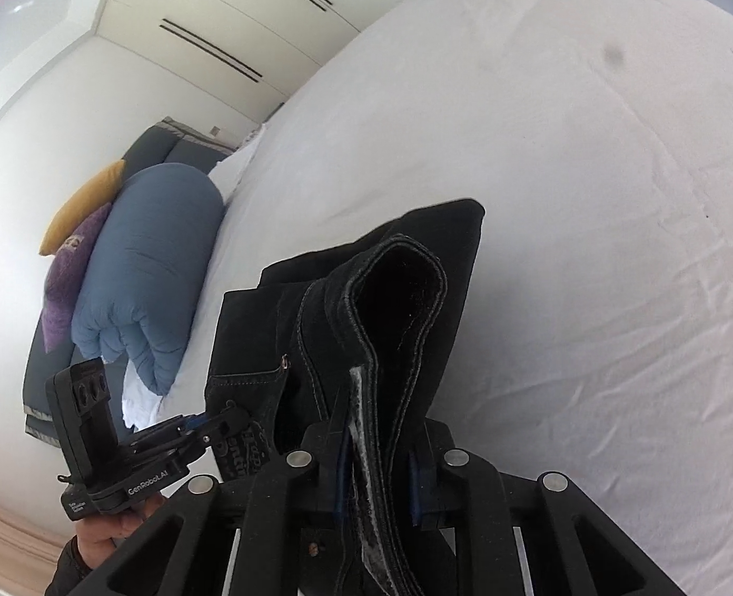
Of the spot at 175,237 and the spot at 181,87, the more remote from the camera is the spot at 181,87.
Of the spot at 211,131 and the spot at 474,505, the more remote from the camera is the spot at 211,131.
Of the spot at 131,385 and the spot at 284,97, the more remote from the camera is the spot at 284,97.
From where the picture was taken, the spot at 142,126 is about 2.0 m away.
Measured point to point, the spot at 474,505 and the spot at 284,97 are 3.3 m apart.
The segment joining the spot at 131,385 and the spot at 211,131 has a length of 2.4 m.
